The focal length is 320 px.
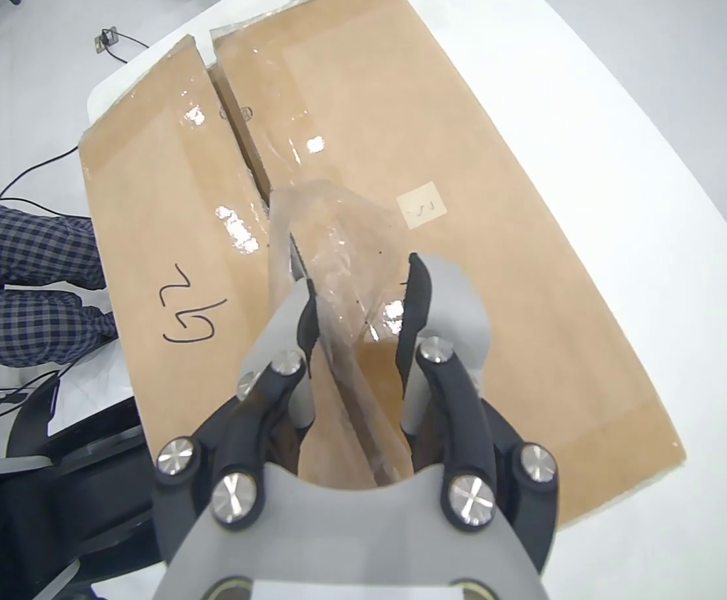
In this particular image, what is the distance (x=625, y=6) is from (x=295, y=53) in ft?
5.055

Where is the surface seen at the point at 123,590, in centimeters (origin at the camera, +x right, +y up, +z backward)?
(-46.7, -56.8, -56.7)

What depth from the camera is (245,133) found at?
0.566 ft

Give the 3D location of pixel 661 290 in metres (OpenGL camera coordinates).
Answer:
(0.275, 0.008, -0.271)

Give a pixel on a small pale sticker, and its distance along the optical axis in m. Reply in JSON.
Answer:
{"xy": [422, 209], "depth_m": 0.151}

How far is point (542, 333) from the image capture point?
0.137 m

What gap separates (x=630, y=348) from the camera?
13.0 cm

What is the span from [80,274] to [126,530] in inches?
20.50

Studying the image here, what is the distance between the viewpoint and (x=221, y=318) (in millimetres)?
166

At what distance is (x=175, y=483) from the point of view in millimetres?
67

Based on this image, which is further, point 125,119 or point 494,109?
point 494,109

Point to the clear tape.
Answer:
[331, 225]

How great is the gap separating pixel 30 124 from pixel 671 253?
206.8 centimetres

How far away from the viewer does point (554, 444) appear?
13.2 centimetres

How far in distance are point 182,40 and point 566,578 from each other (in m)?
0.528

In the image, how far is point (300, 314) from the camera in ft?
0.345

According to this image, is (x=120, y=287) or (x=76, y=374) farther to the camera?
(x=76, y=374)

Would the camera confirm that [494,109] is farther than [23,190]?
No

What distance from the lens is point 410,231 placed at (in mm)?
151
